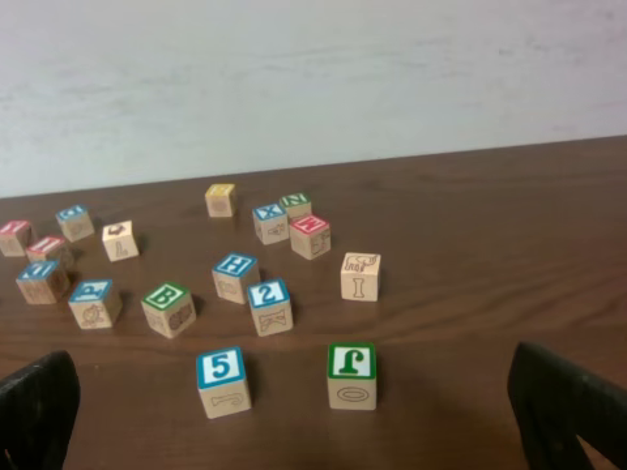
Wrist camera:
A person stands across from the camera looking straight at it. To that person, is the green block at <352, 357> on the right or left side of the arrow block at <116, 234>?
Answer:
left
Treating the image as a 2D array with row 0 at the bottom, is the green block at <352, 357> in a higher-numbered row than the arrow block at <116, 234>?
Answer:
no
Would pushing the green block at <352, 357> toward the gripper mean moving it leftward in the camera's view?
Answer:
yes
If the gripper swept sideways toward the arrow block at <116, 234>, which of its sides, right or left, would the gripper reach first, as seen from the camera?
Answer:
right
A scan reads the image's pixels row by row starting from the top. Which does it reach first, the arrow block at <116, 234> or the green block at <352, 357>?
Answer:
the arrow block
